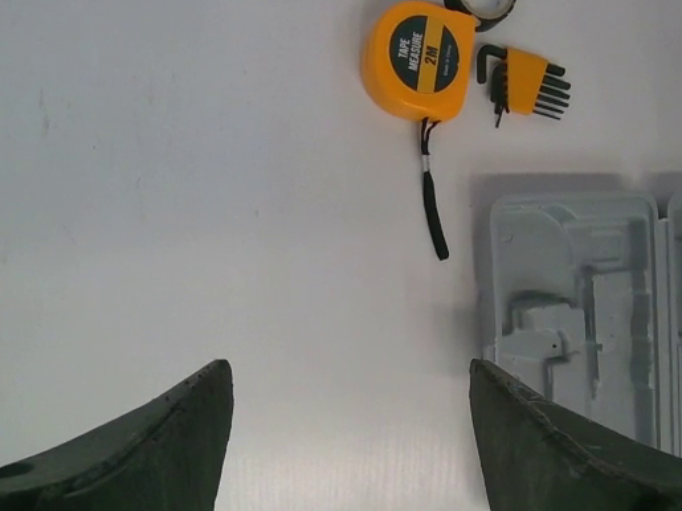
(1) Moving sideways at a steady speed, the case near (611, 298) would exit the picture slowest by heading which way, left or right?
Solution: Left
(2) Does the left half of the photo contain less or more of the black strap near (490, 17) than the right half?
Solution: Less
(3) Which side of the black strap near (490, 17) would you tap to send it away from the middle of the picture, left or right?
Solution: Left
